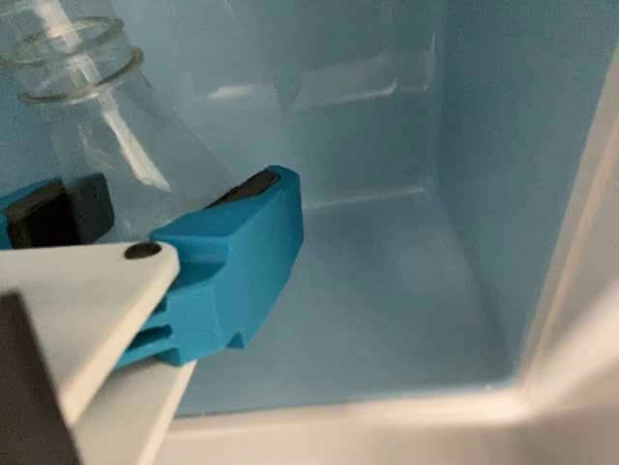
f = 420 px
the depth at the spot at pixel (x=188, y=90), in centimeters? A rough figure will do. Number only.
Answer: 21
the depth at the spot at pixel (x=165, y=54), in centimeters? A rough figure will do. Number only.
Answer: 20
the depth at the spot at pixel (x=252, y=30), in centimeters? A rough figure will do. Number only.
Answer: 19
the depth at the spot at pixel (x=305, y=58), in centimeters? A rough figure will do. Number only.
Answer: 19
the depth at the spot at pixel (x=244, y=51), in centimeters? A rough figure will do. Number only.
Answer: 19
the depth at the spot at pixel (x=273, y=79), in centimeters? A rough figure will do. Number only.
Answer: 20
